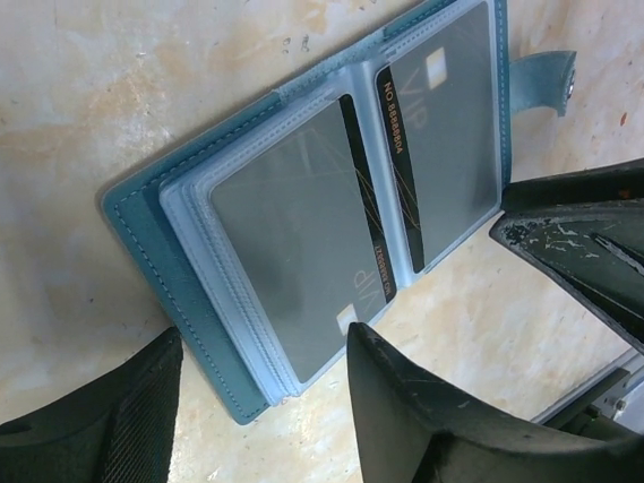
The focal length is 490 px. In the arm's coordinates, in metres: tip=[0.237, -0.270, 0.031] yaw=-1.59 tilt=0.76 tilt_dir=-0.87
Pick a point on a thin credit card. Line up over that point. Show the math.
Thin credit card: at (293, 204)
Going straight down, the gripper lands at: (256, 327)
Gap right in the picture ≈ 0.011 m
Gap up in the picture ≈ 0.038 m
Picture right, in the arm's axes = (cos(yaw), sin(yaw)) = (cos(-1.59), sin(-1.59)) = (-0.019, -1.000)
Picture up, in the arm's axes = (-sin(yaw), cos(yaw)) = (1.000, -0.019)
Move = gap right × picture right + gap up × picture up = 0.011 × (-0.019, -1.000) + 0.038 × (1.000, -0.019) = (0.038, -0.012) m
New position = tip + move = (0.237, -0.270) + (0.038, -0.012) = (0.275, -0.282) m
Length of the move = √(0.038² + (-0.012)²) = 0.040 m
Lined up to begin with (within 0.02 m)? 0.040 ≥ 0.02, so no
